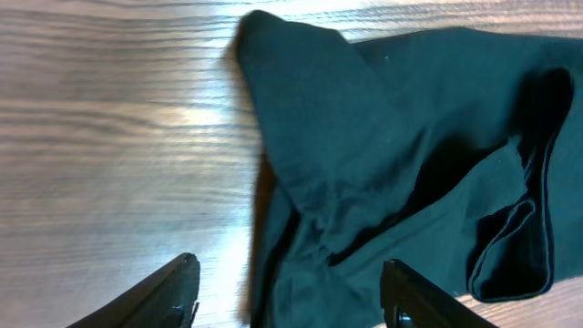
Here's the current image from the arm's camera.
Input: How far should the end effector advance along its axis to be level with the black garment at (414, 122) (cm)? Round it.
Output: 13
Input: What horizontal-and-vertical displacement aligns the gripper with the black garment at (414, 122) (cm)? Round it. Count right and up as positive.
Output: (9, 1)
